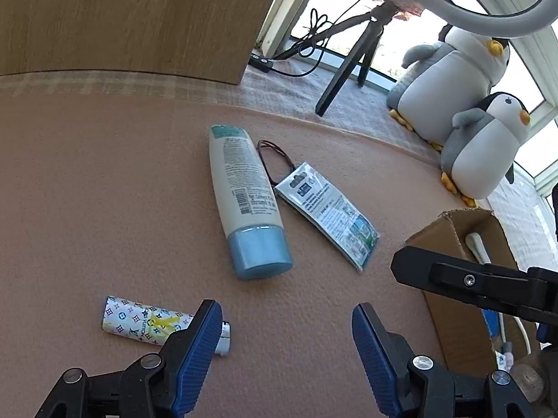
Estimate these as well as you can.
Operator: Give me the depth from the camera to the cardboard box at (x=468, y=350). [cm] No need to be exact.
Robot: Estimated at 22 centimetres.
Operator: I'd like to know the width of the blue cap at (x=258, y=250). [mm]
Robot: Looks like 40 millimetres.
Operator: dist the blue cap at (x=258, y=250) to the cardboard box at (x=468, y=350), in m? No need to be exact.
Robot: Just about 0.22 metres.
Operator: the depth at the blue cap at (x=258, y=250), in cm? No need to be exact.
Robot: That's 19 centimetres.
